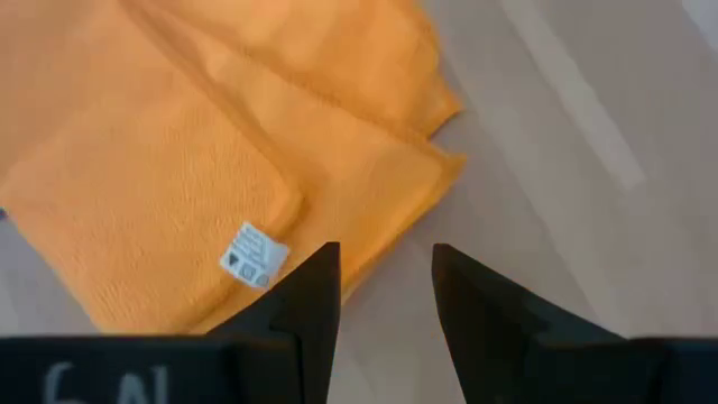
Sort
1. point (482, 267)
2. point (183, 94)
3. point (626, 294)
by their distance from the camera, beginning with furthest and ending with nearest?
point (183, 94), point (626, 294), point (482, 267)

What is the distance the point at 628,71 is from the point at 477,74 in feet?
0.194

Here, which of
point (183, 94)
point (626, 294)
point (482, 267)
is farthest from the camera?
point (183, 94)

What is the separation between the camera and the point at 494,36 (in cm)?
15.3

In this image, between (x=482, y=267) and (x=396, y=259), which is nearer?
(x=482, y=267)

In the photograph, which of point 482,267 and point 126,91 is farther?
point 126,91

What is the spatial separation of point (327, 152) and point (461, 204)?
0.196 ft

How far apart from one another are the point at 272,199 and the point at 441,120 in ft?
0.254

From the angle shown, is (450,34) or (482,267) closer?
(482,267)

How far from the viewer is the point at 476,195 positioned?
0.150 meters

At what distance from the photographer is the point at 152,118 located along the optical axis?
0.162 meters

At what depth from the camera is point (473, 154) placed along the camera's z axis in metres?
0.151

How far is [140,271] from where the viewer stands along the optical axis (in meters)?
0.155

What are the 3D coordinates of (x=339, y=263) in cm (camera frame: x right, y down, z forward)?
(-0.5, 1.6, 9.8)

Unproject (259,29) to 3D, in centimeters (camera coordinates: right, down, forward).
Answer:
(-4.4, -7.7, 16.3)

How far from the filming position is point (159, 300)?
15.1cm

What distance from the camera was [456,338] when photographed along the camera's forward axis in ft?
0.328

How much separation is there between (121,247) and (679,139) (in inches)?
9.17

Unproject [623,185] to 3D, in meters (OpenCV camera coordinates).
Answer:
(0.105, -0.006, 0.143)

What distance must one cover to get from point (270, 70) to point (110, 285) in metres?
0.115

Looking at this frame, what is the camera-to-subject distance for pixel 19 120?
0.557ft

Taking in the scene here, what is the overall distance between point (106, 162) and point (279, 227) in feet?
0.287

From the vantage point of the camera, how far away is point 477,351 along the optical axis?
0.283 feet
